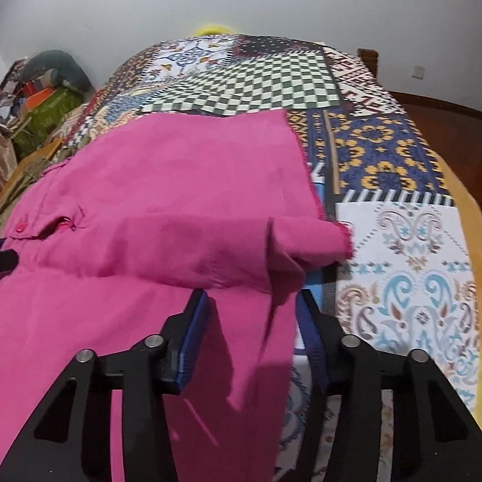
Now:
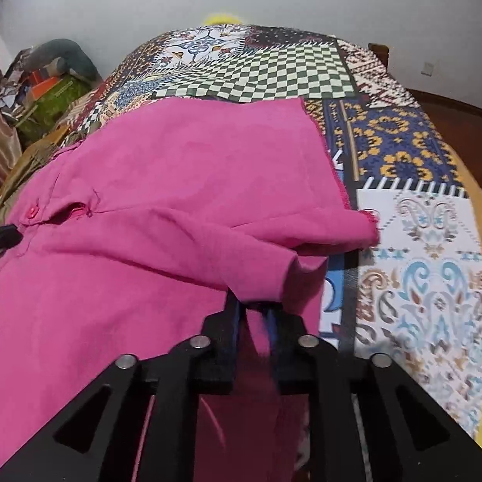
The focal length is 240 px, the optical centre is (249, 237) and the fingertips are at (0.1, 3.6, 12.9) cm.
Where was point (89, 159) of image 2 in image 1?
[76, 176]
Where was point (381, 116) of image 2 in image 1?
[365, 125]
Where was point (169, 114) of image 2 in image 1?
[154, 130]
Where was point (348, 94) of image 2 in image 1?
[332, 103]
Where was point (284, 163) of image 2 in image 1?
[260, 177]
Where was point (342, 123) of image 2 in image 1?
[324, 134]
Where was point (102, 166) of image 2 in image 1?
[88, 183]
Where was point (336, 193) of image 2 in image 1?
[311, 205]
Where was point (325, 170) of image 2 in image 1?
[301, 183]
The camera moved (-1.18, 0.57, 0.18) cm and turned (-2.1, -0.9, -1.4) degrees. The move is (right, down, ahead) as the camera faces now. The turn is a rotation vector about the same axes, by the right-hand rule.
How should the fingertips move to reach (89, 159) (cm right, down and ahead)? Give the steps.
Match in image 1: (76, 176)
Lens distortion: too large to triangulate
Estimated depth ≈ 18.9 cm
Right of the camera ≈ -15.8 cm
Down from the camera ≈ -7.8 cm
Offset = (right, down, depth) − fingertips = (-15.8, -7.8, 18.9) − (0.1, 3.6, 12.9) = (-15.9, -11.4, 6.0) cm
Between the fingers? no
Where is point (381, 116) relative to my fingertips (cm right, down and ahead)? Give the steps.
Match in image 1: (365, 125)
Lens distortion: too large to triangulate
Estimated depth ≈ 19.3 cm
Right of the camera ≈ 13.4 cm
Down from the camera ≈ -12.3 cm
Offset = (right, down, depth) − fingertips = (13.4, -12.3, 19.3) − (0.1, 3.6, 12.9) = (13.3, -15.9, 6.4) cm
Between the fingers? no
